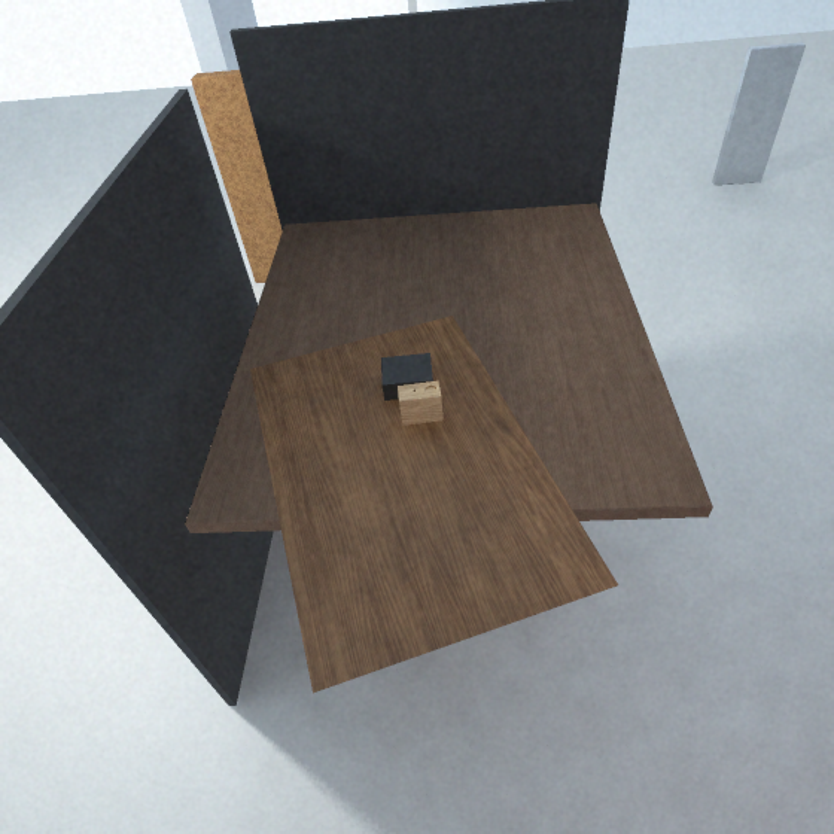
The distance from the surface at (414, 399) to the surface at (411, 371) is 4 inches.
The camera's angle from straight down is 44°.
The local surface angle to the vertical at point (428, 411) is 0°.
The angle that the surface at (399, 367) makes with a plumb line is 90°.
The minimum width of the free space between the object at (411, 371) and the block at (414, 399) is 1 inch.
